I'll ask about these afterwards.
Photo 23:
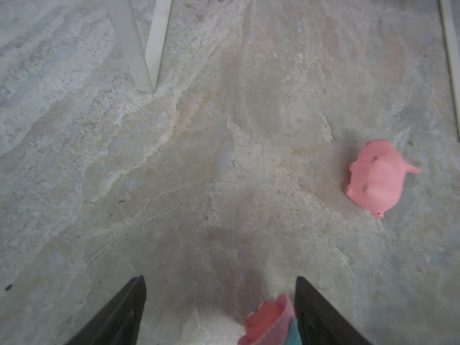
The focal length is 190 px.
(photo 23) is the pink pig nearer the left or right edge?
right
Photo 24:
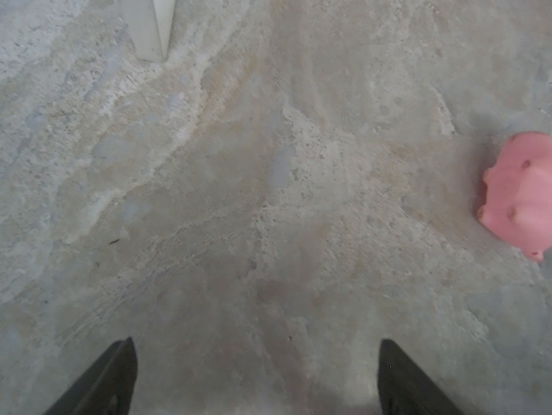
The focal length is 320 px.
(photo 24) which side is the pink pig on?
right
